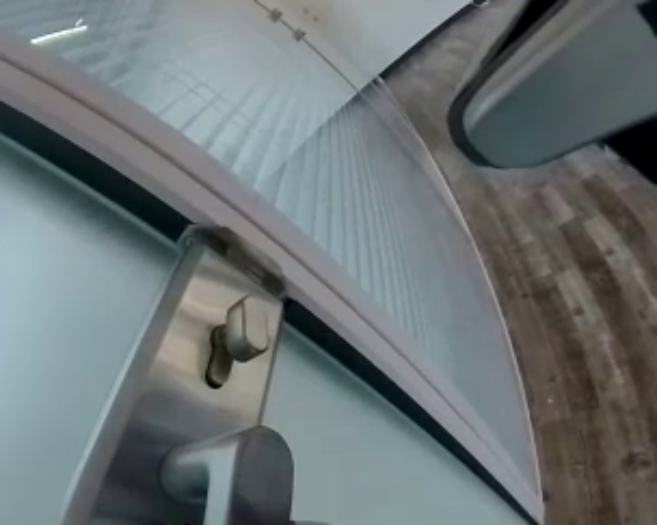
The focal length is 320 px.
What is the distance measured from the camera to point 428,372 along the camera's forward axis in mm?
329

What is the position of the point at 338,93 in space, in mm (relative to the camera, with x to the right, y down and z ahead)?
(43, -468, 939)

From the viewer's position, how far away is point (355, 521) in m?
0.198

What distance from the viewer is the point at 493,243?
1524mm

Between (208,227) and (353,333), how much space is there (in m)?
0.130

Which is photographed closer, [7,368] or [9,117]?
[7,368]

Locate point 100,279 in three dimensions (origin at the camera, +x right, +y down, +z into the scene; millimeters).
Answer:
(-113, 3, 140)

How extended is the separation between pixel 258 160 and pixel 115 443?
1.038 ft

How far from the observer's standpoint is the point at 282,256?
8.66 inches

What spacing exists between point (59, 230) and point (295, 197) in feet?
0.843

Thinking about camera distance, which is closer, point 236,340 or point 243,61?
point 236,340

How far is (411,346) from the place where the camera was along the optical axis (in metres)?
0.321

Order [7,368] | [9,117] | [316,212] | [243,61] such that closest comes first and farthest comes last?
[7,368] → [9,117] → [316,212] → [243,61]

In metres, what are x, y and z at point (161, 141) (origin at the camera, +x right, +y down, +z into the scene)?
(-0.096, -0.080, 0.187)

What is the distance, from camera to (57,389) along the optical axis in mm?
96

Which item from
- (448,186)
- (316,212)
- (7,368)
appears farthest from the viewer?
(448,186)

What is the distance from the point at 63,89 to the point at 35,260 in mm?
109

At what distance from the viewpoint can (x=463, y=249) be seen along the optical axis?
1.231 meters

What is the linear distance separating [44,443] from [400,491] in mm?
291

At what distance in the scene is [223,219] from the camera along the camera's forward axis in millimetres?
193

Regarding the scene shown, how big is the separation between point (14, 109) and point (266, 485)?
0.737ft

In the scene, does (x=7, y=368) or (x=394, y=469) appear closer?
(x=7, y=368)

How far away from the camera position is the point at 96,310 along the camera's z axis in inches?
5.14
